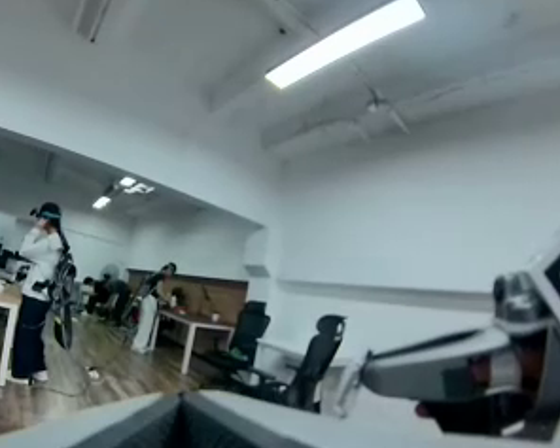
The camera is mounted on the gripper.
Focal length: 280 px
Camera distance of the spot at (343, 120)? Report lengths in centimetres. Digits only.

303.7

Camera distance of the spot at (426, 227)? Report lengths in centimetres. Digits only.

268.1

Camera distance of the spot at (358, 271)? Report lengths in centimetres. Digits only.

299.4

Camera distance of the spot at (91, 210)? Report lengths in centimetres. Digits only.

450.0

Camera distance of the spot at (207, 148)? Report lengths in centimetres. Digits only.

316.4

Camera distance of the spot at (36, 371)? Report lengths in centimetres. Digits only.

165.5

